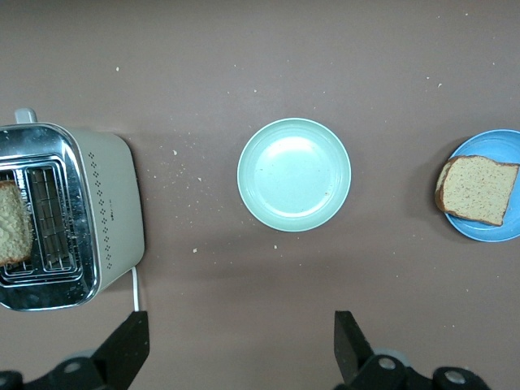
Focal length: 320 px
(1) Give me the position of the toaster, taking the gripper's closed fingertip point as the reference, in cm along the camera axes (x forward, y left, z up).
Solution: (23.2, 22.9, 9.2)
